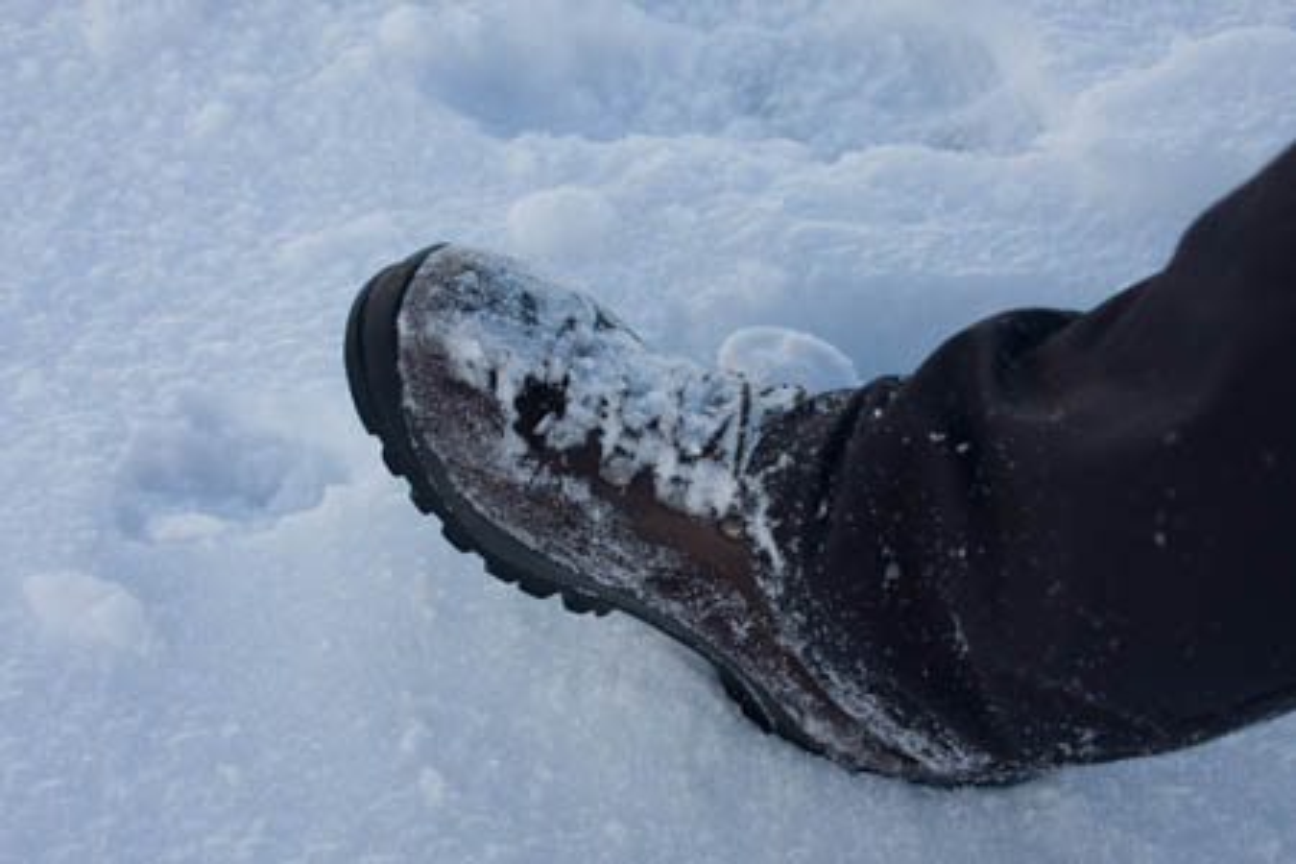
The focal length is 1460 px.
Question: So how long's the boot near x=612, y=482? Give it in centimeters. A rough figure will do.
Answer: 29 centimetres

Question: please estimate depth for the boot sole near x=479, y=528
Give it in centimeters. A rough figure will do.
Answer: 56 centimetres

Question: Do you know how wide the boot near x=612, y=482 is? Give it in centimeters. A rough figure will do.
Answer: 10 centimetres

